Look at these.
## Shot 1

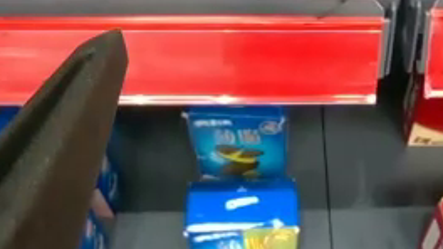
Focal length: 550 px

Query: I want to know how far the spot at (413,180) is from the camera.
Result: 0.629 m.
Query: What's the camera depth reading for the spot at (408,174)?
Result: 0.633 m.
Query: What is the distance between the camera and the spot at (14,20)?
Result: 0.247 m.
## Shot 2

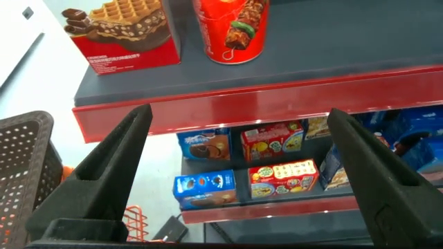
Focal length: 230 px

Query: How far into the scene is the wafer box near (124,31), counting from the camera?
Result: 0.215 m.
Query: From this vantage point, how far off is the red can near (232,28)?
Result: 0.211 m.
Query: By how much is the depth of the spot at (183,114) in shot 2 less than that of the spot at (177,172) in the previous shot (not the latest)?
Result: 0.429 m.
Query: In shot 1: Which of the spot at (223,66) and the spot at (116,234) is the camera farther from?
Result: The spot at (116,234).
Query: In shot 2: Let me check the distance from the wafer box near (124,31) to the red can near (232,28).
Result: 0.104 m.
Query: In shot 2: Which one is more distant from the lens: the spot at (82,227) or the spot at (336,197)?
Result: The spot at (336,197).
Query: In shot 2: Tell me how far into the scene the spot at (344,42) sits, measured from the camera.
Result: 0.243 m.
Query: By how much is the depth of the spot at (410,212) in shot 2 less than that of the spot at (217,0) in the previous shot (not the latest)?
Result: 0.169 m.
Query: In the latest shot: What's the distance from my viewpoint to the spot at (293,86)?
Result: 0.222 m.
